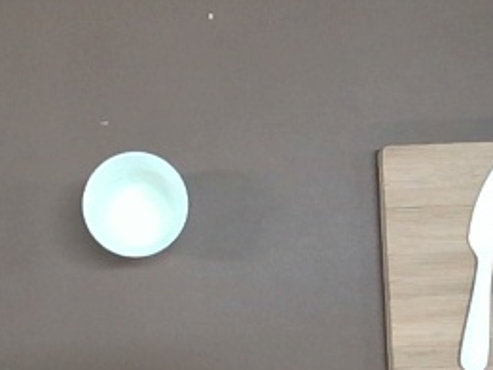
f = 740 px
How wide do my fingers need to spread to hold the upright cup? Looks like 77 millimetres.
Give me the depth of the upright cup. Close to 556 millimetres.
